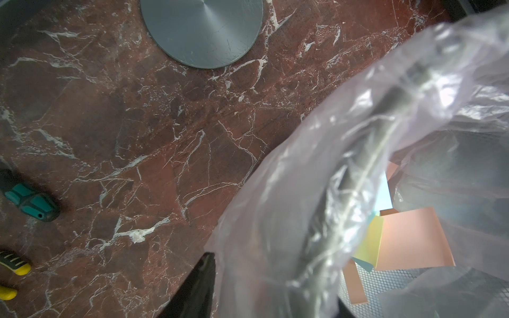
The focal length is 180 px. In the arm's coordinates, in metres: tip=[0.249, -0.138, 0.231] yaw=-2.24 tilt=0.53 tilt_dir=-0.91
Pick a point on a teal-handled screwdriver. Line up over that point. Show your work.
Teal-handled screwdriver: at (45, 211)
Going straight down, the gripper lands at: (236, 193)
Offset right in the picture ≈ -0.276 m
Offset up in the picture ≈ -0.014 m
Picture right, in the arm's axes = (cos(yaw), sin(yaw)) = (cos(-2.24), sin(-2.24)) = (-0.620, -0.784)
Picture up, in the arm's axes = (-sin(yaw), cos(yaw)) = (0.784, -0.620)
Move = offset right * picture right + offset up * picture up = -0.276 * (-0.620, -0.784) + (-0.014) * (0.784, -0.620) = (0.160, 0.225) m
Goal = tip + move = (0.249, -0.138) + (0.160, 0.225) = (0.409, 0.087) m
Distance to move = sqrt(0.160^2 + 0.225^2) = 0.276 m
Lined up before moving (within 0.02 m)? 0.276 >= 0.02, so no
